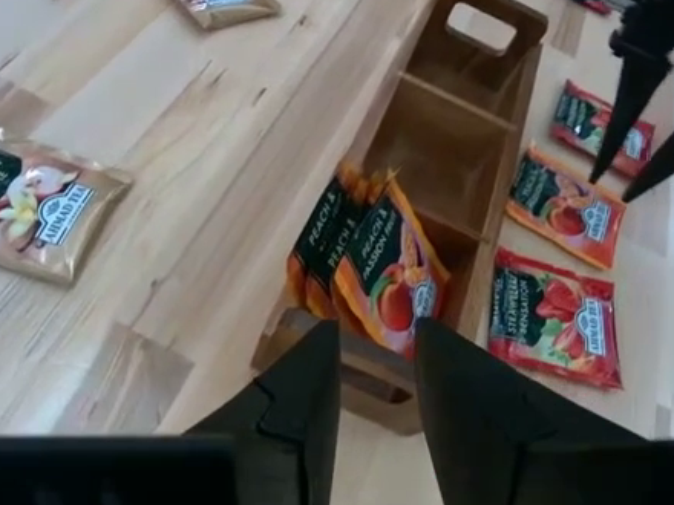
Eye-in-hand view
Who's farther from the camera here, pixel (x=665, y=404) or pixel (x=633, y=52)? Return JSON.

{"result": "pixel (x=665, y=404)"}

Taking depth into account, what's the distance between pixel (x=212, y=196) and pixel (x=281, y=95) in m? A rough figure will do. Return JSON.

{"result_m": 0.08}

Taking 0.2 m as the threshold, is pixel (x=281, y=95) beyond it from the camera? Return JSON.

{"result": true}

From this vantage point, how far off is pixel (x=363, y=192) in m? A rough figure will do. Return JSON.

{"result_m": 0.21}

